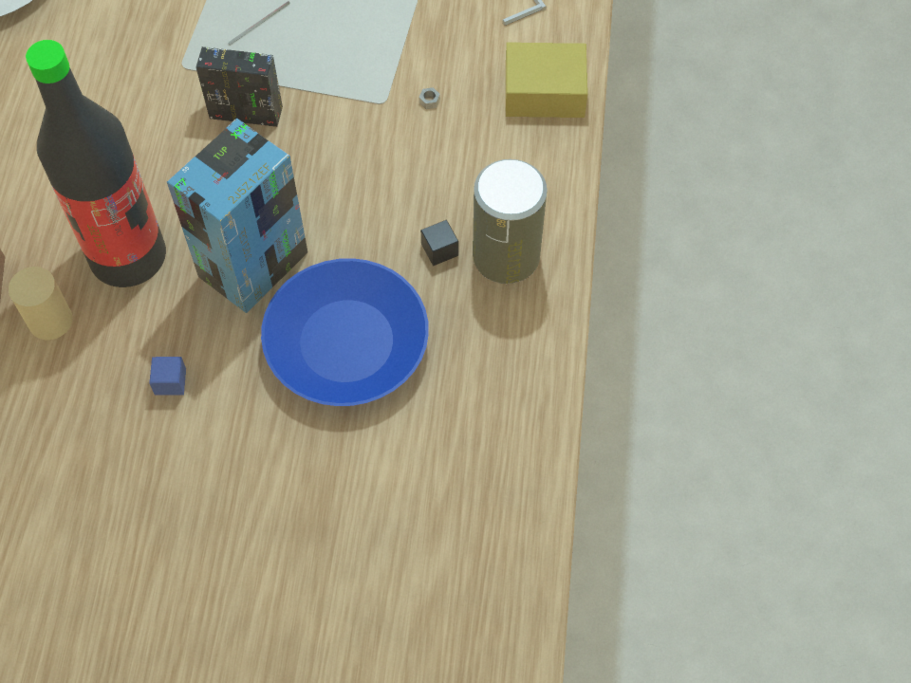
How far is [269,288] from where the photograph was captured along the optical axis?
1310 millimetres

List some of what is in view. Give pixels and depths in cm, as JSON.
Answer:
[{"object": "box", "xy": [239, 86], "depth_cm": 135.2}]

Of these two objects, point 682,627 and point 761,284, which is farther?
point 761,284

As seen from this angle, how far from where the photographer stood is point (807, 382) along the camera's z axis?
217.1 cm

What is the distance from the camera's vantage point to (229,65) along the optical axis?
1.334m

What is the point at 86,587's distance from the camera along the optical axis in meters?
1.177

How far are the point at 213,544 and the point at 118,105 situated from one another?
500 millimetres

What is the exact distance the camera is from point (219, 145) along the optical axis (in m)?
1.193

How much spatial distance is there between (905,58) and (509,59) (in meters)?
1.344

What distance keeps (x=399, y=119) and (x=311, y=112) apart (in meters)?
0.093

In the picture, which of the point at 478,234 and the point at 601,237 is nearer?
the point at 478,234

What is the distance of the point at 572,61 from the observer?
1393mm

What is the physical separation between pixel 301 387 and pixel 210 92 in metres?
0.335

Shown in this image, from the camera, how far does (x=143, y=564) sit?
3.891 ft

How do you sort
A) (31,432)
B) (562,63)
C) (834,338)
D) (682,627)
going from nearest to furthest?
(31,432), (562,63), (682,627), (834,338)

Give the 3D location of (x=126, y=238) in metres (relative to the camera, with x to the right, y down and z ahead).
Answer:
(-0.302, -0.095, 1.247)

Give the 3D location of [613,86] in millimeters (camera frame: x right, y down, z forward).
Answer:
(285, -459, 2445)

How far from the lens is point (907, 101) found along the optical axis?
243.0 centimetres
